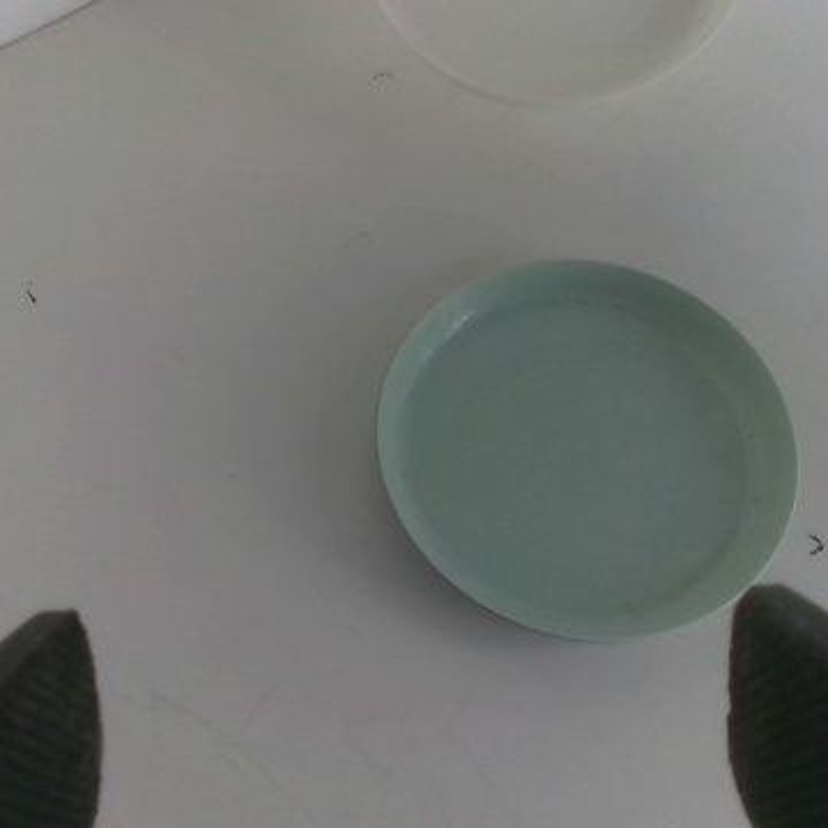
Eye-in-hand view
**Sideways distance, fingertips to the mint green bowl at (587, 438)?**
I'd say 3.6in to the right.

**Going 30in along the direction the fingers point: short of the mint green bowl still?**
Nope

